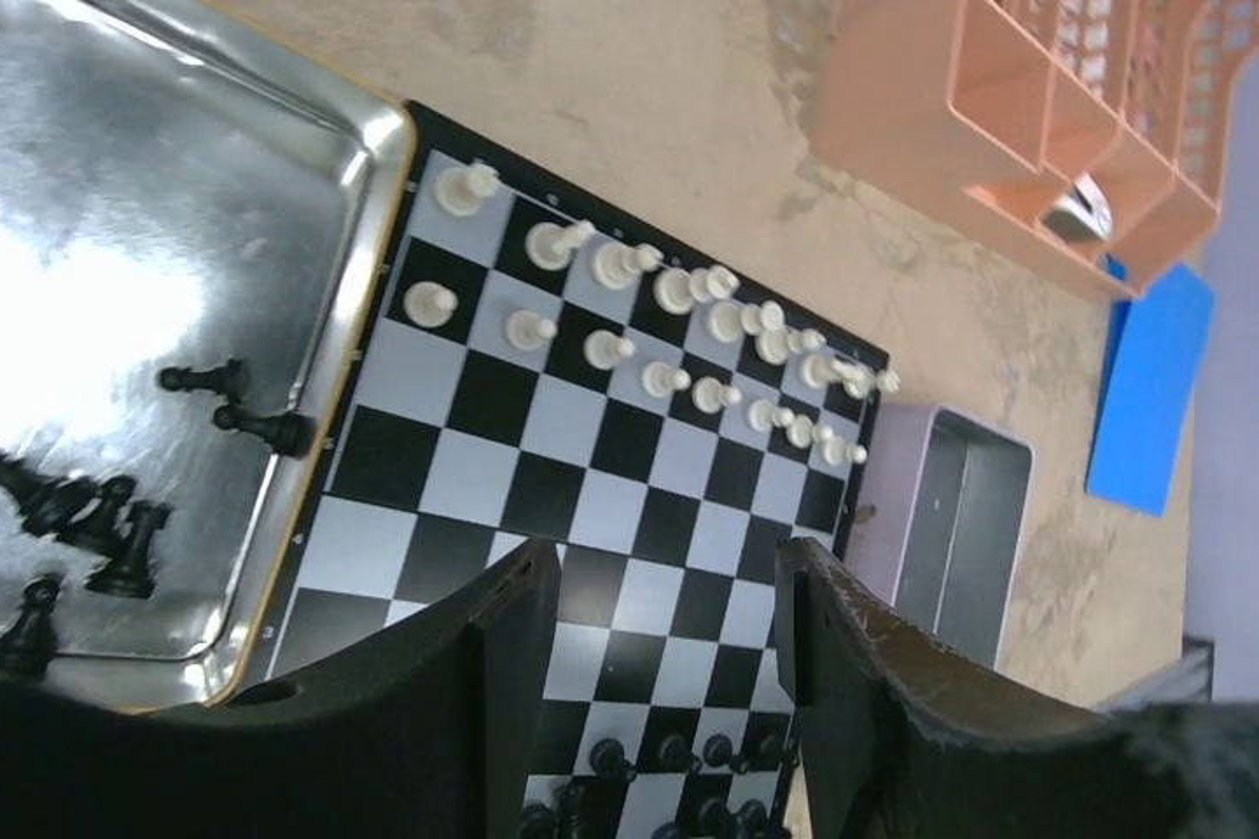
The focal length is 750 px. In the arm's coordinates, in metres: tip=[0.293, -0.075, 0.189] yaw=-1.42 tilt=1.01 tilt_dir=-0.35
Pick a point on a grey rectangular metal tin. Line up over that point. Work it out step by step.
Grey rectangular metal tin: at (960, 525)
Where the gripper would land: (427, 496)
Error right in the picture ≈ 0.350 m
Error up in the picture ≈ -0.037 m
Picture right, in the arm's axes = (cos(yaw), sin(yaw)) = (cos(-1.42), sin(-1.42)) = (0.150, -0.989)
Picture up, in the arm's axes = (-sin(yaw), cos(yaw)) = (0.989, 0.150)
Move = error right × picture right + error up × picture up = 0.350 × (0.150, -0.989) + (-0.037) × (0.989, 0.150) = (0.016, -0.352) m
Goal = tip + move = (0.293, -0.075) + (0.016, -0.352) = (0.309, -0.427) m
Length of the move = √(0.016² + (-0.352)²) = 0.352 m
Lined up before moving (within 0.02 m)? 0.352 ≥ 0.02, so no
